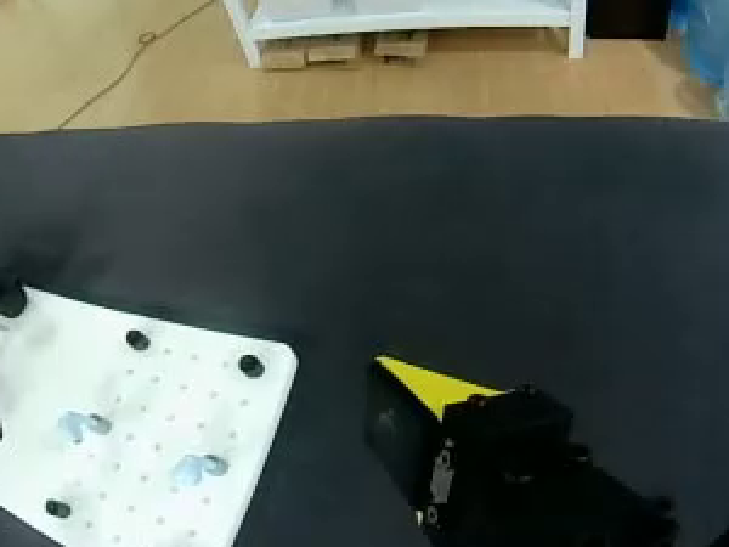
camera-to-point at <380, 511> distance:
24.6 cm.
the point at <232, 475> depth value:
25.7 cm.
depth at the point at <115, 378>:
29.4 cm.
the point at <448, 69> depth from viewpoint:
153.8 cm.
the point at <572, 105> z distance from camera:
137.5 cm.
the point at <93, 217> camera distance:
37.9 cm.
